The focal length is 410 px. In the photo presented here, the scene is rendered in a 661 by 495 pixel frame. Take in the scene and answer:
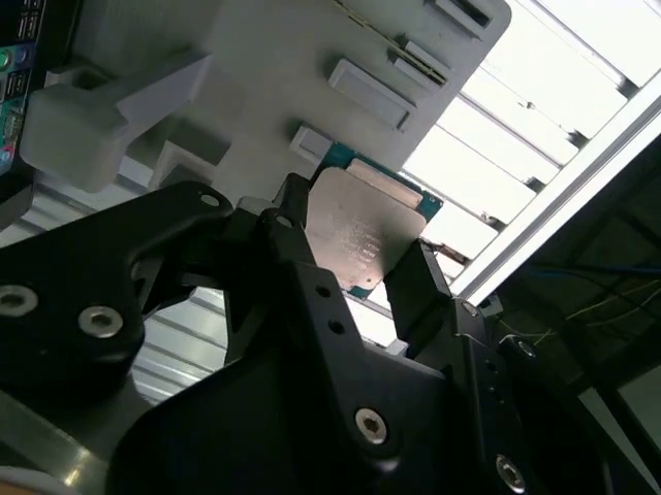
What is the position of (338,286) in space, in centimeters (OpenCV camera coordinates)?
(0.2, 0.9, 8.9)

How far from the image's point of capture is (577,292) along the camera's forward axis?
53.00 inches

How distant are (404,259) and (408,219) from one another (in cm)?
1.6

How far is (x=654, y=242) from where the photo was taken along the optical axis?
1.205m

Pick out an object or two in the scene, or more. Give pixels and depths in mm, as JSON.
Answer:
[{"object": "grey tray", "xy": [259, 72], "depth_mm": 254}]

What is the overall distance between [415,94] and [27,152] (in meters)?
0.208

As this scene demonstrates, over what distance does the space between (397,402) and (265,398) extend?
2.6 cm

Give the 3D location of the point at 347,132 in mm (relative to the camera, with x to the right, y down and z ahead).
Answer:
(12, -75, 272)

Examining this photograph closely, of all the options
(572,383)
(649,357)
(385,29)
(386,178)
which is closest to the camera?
(386,178)

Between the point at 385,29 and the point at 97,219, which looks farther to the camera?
the point at 385,29

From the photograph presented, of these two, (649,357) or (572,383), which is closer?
(649,357)

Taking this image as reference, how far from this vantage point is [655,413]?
109.5cm

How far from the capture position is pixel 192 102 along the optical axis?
0.264 metres

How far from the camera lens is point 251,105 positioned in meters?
0.265

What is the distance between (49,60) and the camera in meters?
0.244

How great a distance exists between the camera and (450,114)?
27.2cm

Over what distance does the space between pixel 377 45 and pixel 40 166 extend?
0.190m

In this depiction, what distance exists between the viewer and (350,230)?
0.475 ft
